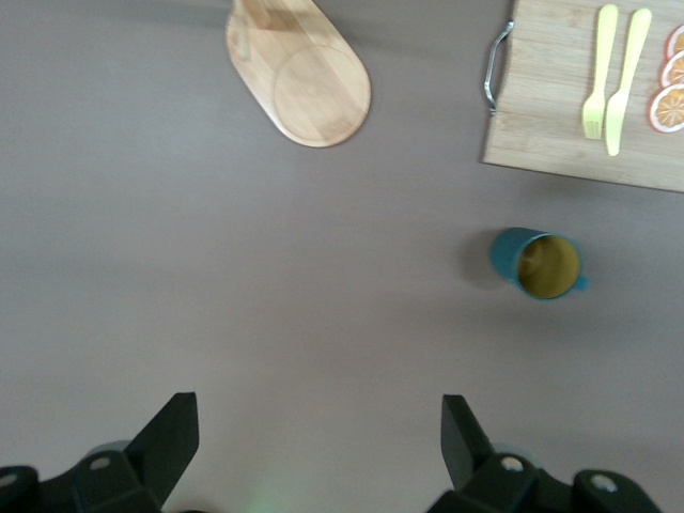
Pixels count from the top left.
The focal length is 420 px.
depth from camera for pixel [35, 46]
~554 mm
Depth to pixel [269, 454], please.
~655 mm
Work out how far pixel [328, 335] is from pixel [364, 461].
~217 mm
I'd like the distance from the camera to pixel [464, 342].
~610 mm
